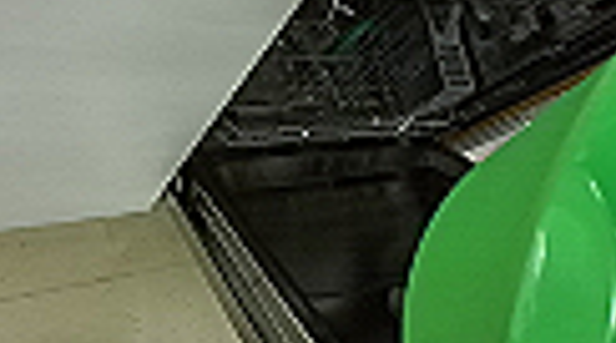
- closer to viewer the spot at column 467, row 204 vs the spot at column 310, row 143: the spot at column 467, row 204
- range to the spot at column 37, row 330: 79.0 centimetres
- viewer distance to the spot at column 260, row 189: 74.8 centimetres
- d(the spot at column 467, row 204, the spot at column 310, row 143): 71.9 centimetres
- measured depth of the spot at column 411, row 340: 12.1 centimetres
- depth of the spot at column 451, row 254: 11.4 centimetres
